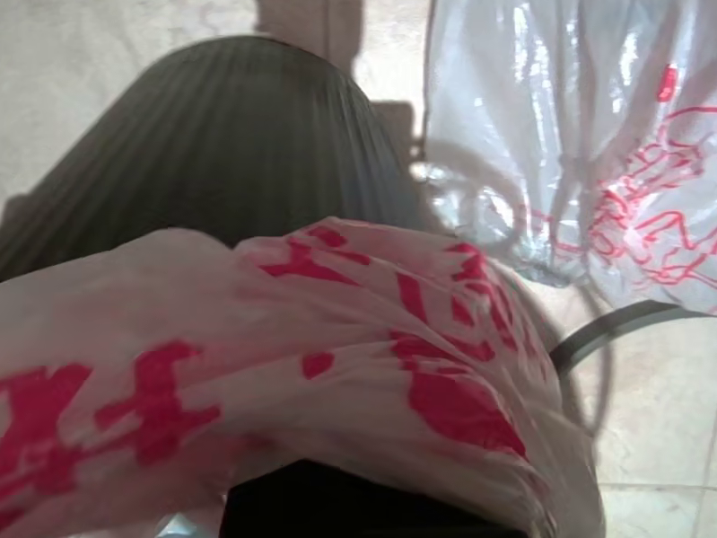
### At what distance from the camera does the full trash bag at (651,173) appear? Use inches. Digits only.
11.6

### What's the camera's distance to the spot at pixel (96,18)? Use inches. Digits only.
14.7

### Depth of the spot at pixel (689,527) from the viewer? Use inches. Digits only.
19.9

